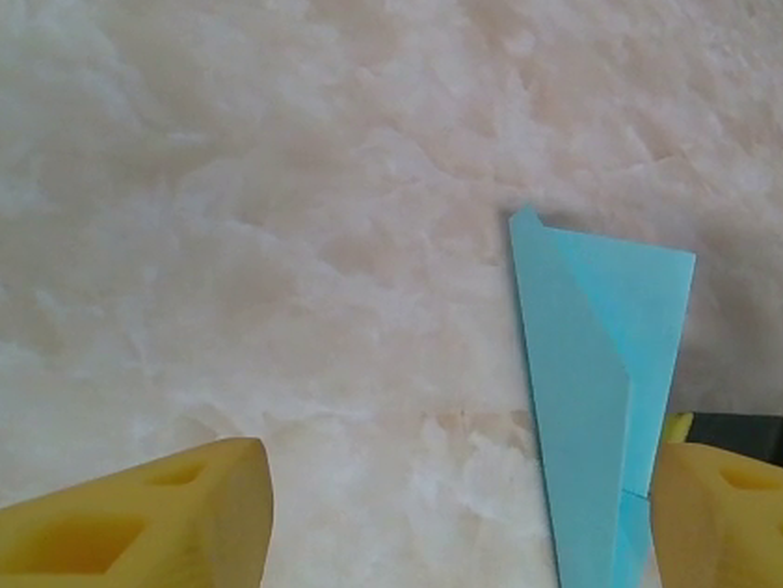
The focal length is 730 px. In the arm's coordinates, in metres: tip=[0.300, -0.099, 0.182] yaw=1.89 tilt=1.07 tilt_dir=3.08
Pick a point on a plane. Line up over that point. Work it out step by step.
Plane: pixel (599, 391)
Spot straight below the gripper: (144, 549)
Error right in the picture ≈ 0.150 m
Error up in the picture ≈ 0.061 m
Picture right, in the arm's axes = (cos(yaw), sin(yaw)) = (cos(1.89), sin(1.89)) = (-0.314, 0.949)
Picture up, in the arm's axes = (-sin(yaw), cos(yaw)) = (-0.949, -0.314)
Move = error right × picture right + error up × picture up = 0.150 × (-0.314, 0.949) + 0.061 × (-0.949, -0.314) = (-0.105, 0.123) m
Target = tip + move = (0.300, -0.099) + (-0.105, 0.123) = (0.195, 0.024) m
Distance to move = √((-0.105)² + 0.123²) = 0.162 m
Already lined up (within 0.02 m)? 0.162 ≥ 0.02, so no
